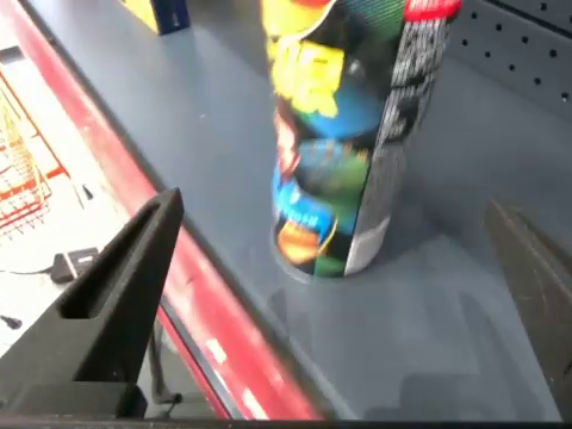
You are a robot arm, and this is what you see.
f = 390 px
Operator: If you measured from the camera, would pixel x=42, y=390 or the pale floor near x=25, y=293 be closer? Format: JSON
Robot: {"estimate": "pixel x=42, y=390"}
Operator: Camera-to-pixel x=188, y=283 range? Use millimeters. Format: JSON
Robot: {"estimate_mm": 251}
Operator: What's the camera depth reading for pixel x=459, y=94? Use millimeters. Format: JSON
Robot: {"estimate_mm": 341}
